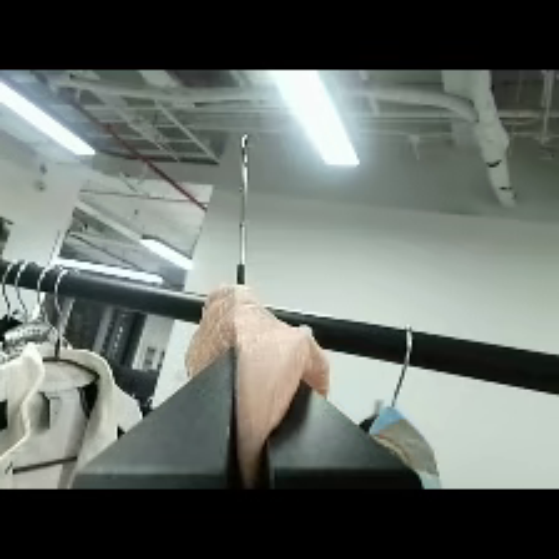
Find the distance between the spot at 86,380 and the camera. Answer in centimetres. 61.9cm.
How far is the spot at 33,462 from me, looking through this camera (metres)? 0.554m.
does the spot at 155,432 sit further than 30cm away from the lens No.
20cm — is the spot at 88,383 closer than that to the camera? No.
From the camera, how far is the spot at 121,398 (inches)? 25.5in.
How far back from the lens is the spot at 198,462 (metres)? 0.100m.
